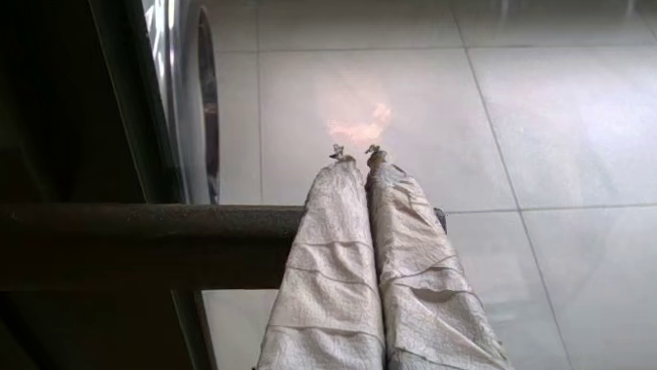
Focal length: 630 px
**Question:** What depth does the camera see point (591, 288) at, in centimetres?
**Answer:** 139.1 centimetres.

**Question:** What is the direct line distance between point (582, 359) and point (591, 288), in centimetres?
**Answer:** 17.2 centimetres.

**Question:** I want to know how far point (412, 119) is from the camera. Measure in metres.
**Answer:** 1.665 metres.

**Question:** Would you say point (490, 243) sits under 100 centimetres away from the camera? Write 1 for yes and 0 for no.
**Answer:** 0

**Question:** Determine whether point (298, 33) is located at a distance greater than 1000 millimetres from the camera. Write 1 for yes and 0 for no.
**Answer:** 1

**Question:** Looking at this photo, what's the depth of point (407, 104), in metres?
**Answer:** 1.694 metres.

